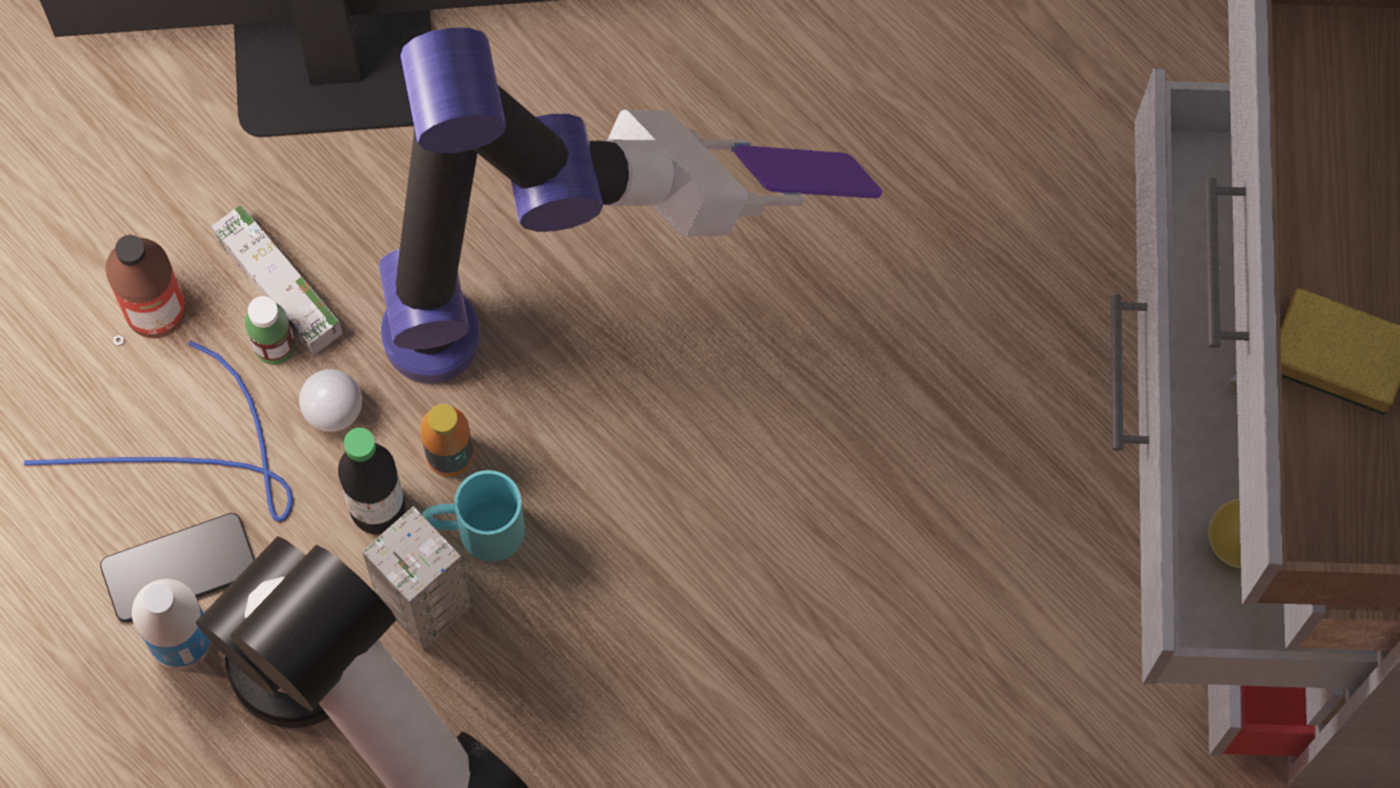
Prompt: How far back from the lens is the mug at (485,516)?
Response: 3.54 m from the camera.

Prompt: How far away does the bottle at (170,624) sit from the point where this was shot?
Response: About 3.36 m from the camera.

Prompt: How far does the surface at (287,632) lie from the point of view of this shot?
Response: Approximately 3.10 m.

